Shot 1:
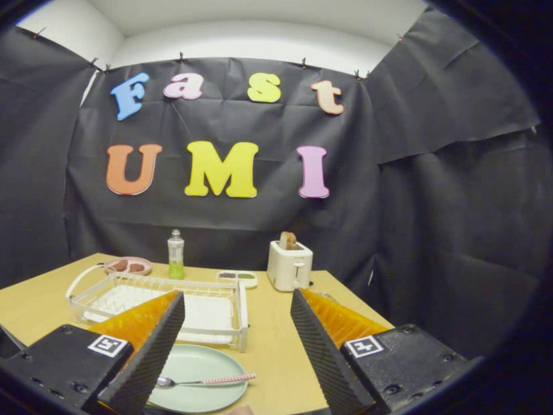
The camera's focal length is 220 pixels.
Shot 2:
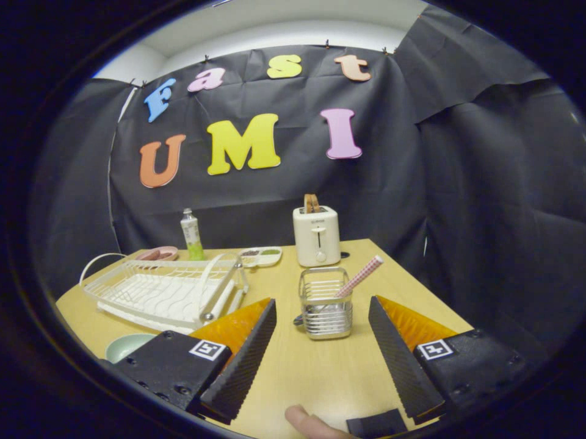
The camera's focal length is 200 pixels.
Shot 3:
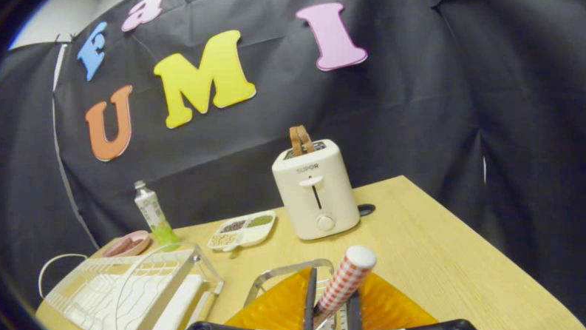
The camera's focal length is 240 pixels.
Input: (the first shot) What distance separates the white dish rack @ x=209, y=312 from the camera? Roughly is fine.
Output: 473 millimeters.
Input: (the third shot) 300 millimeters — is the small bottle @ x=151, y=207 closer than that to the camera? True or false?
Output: False.
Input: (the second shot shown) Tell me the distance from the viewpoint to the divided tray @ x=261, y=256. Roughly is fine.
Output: 642 millimeters.
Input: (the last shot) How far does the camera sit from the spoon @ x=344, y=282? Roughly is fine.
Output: 84 millimeters.
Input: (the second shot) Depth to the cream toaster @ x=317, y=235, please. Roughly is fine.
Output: 504 millimeters.
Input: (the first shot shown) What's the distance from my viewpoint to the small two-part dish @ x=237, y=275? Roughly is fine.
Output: 780 millimeters.
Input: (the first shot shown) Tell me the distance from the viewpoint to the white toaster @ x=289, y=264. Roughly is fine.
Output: 692 millimeters.
